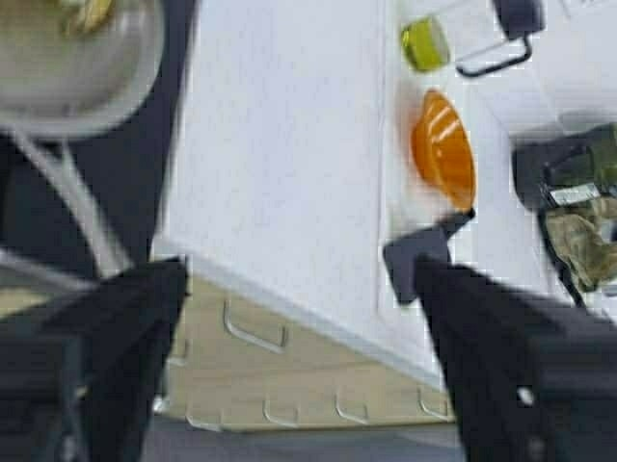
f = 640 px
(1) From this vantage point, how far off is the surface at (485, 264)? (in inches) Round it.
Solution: approx. 42 inches
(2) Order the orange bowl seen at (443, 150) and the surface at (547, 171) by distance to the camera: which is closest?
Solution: the orange bowl seen at (443, 150)
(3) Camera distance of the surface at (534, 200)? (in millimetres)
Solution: approx. 1342 millimetres
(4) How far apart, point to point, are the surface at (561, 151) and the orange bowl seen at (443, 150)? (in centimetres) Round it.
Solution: approx. 44 centimetres
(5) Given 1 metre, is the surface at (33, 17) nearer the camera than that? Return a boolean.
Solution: true
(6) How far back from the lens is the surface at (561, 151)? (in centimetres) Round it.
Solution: approx. 128 centimetres
